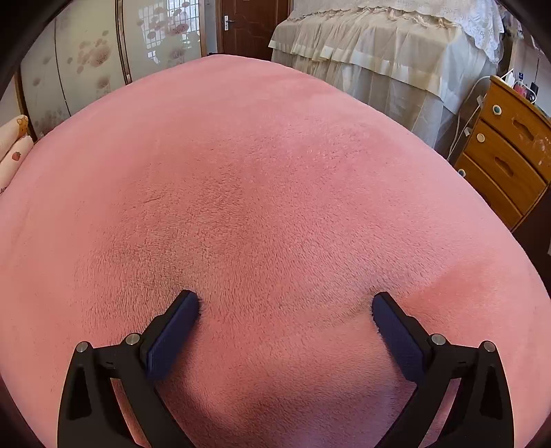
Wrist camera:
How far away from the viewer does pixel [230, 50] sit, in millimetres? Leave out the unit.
1861

